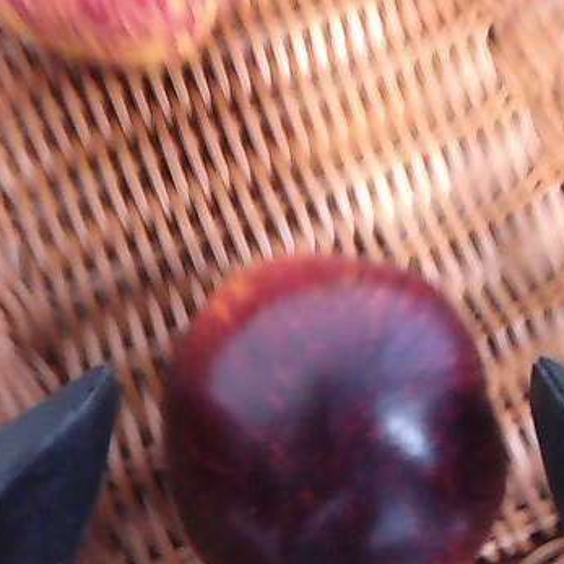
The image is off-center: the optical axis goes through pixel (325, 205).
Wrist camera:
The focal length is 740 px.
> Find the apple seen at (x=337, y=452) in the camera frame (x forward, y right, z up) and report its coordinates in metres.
(0.111, 0.002, -0.037)
